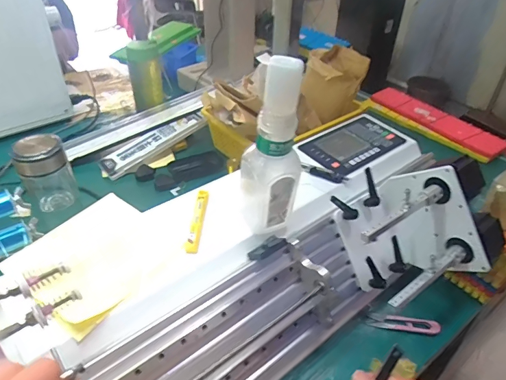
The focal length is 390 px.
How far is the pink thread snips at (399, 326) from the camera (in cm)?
53.3
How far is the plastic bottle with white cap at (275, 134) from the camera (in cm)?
42.8
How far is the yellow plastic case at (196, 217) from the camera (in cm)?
48.3
